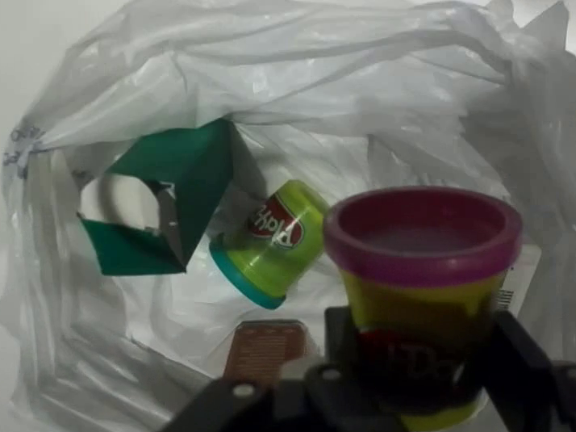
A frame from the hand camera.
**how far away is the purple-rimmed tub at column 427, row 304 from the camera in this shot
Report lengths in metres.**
0.133

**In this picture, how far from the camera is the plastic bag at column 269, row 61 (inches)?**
10.0

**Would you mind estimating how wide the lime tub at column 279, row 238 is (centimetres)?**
4.0

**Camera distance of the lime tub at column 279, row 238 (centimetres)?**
29.6

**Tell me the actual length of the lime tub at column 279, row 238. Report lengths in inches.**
2.5

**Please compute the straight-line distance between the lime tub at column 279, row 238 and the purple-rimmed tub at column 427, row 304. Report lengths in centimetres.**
17.0

